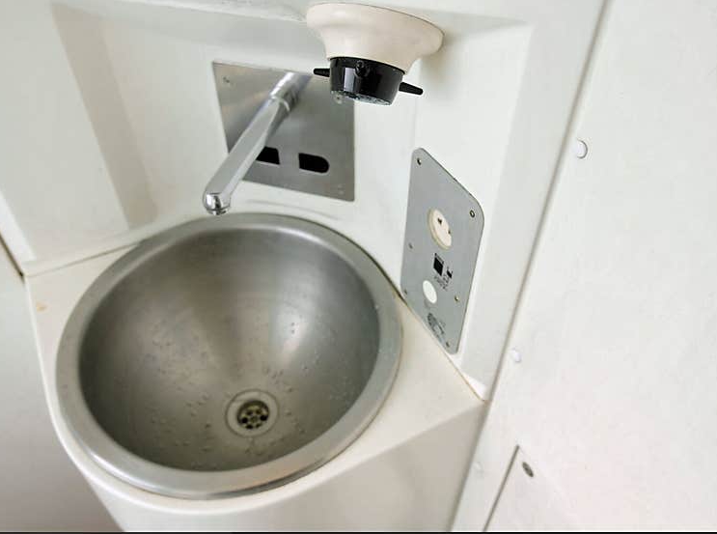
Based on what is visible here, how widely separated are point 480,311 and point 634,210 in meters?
0.22

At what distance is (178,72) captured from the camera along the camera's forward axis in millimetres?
762

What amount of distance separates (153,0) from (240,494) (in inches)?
20.5

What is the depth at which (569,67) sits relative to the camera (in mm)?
422

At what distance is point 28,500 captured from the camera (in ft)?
3.62

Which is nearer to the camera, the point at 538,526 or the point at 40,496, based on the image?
the point at 538,526

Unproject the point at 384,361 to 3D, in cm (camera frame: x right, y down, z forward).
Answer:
(3, 12, 72)

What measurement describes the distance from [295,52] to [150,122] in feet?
0.84

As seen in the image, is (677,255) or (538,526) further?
(538,526)

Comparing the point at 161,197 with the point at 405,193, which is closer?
the point at 405,193

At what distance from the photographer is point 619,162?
0.42 meters

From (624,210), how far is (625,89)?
8cm

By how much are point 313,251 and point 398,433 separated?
13.1 inches

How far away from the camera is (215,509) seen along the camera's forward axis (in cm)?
60

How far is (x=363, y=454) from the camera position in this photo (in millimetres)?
645

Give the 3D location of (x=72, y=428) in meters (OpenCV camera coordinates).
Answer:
(-0.34, 0.19, 0.65)

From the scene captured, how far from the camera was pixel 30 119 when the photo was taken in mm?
697

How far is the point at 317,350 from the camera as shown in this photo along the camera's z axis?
881 mm

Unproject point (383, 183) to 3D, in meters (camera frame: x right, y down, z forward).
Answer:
(0.03, -0.11, 0.75)

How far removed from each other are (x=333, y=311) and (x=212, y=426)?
0.25 meters

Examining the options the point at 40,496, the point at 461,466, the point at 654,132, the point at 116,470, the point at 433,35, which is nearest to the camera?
the point at 654,132

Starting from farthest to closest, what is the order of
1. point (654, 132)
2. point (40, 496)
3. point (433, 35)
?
point (40, 496)
point (433, 35)
point (654, 132)

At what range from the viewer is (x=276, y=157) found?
84 centimetres
